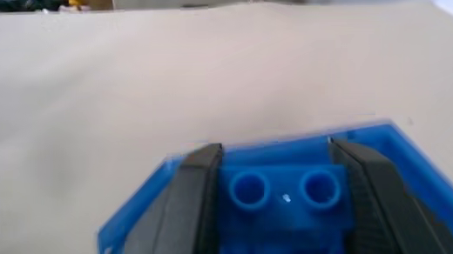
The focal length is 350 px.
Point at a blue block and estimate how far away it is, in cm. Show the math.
Location: (265, 202)
Opposite edges: (284, 167), (286, 239)
Size in pixels = sqrt((286 - 284)^2 + (239 - 167)^2) = 72 px
Physical size ≈ 1.6 cm
Depth = focal length * physical size / size in pixels = 350 * 1.6 / 72 = 7.8 cm
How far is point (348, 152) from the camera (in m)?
0.086
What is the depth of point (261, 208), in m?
0.076
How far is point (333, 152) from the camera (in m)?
0.095
